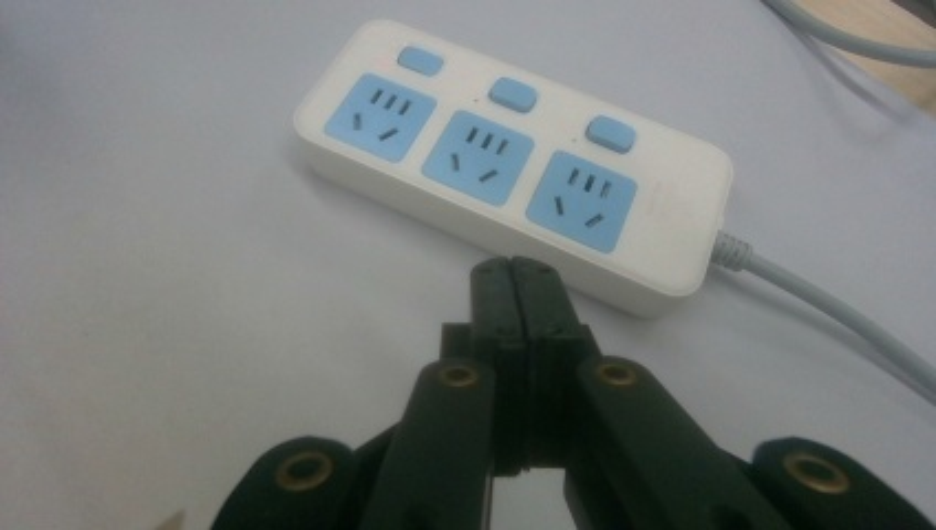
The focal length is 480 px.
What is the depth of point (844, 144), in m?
0.23
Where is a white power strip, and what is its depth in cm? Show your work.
Position in the image: (530, 168)
Endpoints: (321, 83), (712, 246)
Apparent span = sqrt((712 - 321)**2 + (246 - 83)**2) = 424 px
Real span ~ 16.5 cm
Distance = focal length * real span / apparent span = 480 * 16.5 / 424 = 18.7 cm
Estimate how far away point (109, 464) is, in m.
0.17
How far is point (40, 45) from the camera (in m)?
0.23
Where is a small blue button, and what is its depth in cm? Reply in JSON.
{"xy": [511, 93], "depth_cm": 19.4}
